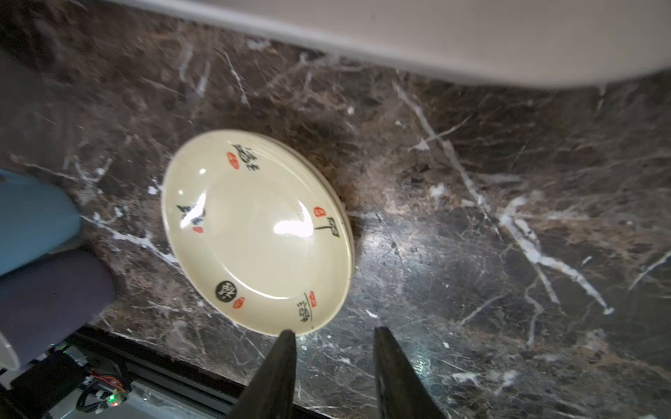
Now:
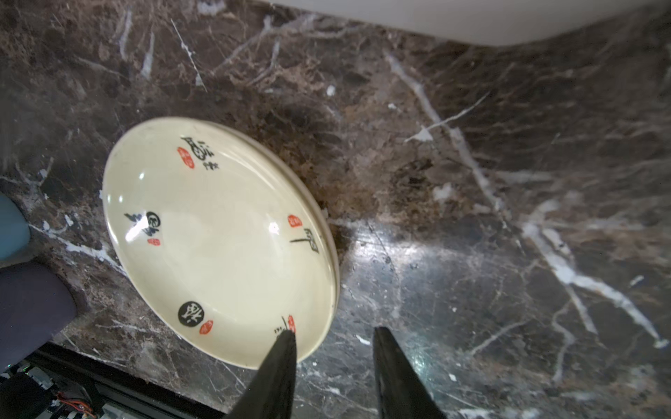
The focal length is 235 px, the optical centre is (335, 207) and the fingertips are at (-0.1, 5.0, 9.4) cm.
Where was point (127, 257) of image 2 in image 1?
[176, 242]
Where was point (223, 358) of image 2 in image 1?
[252, 328]
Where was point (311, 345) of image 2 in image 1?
[326, 319]
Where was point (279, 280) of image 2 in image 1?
[303, 261]
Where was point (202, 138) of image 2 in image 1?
[249, 145]
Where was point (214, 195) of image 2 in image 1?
[253, 191]
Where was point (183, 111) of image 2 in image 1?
[229, 123]
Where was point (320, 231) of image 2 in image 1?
[341, 219]
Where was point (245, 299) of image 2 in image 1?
[273, 278]
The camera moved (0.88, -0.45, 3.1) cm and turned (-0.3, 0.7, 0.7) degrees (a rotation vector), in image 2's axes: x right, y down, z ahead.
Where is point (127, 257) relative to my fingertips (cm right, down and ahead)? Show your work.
Same point in image 1: (176, 242)
Lens distortion: small
Without the rotation = (176, 242) rotated by (0.3, -0.7, -0.7) degrees = (172, 243)
Disparity in x = 172 - 127 = 45 px
Pixels from centre = 172 - 335 = -163 px
Depth = (focal length * move right - pixels from centre * move ahead) / disparity = (235 * 0.88 - (-163) * 3.1) / 45 = (206.8 - (-505.3)) / 45 = 712.1 / 45 = 15.8 cm
Right of the camera: about -14.1 cm
Down from the camera: about 3.2 cm
From the fingertips = (right, down, depth) - fingertips = (-14.1, 3.2, 15.8) - (-0.1, 5.0, 9.4) = (-14.0, -1.8, 6.4) cm
Between the fingers? no
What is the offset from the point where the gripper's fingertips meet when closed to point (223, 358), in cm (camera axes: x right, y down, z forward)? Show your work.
Same point in image 1: (252, 328)
Lens distortion: small
Without the rotation = (252, 328) rotated by (0.3, -0.7, -0.7) degrees = (250, 328)
Disparity in y = 328 - 358 = -30 px
Pixels from centre = 328 - 207 = 121 px
Depth = (focal length * move down - pixels from centre * move ahead) / disparity = (235 * (-0.45) - 121 * 3.1) / (-30) = (-105.75 - 375.1) / (-30) = -480.85 / (-30) = 16.0 cm
Right of the camera: about -7.7 cm
Down from the camera: about 9.7 cm
From the fingertips = (right, down, depth) - fingertips = (-7.7, 9.7, 16.0) - (-0.1, 5.0, 9.4) = (-7.6, 4.7, 6.6) cm
Between the fingers? no
